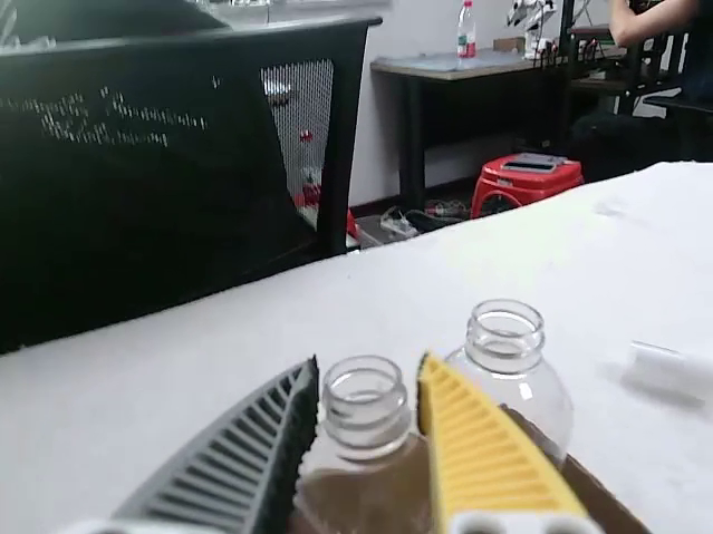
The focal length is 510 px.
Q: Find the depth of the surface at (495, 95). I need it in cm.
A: 193.4 centimetres.
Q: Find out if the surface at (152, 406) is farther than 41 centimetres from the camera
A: no
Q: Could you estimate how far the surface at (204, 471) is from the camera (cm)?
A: The depth is 9.0 centimetres.
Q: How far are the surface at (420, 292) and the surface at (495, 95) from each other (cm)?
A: 176.7 centimetres
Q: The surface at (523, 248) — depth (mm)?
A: I'd estimate 416 millimetres.
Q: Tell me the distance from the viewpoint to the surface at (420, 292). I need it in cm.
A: Maybe 37.1 centimetres.
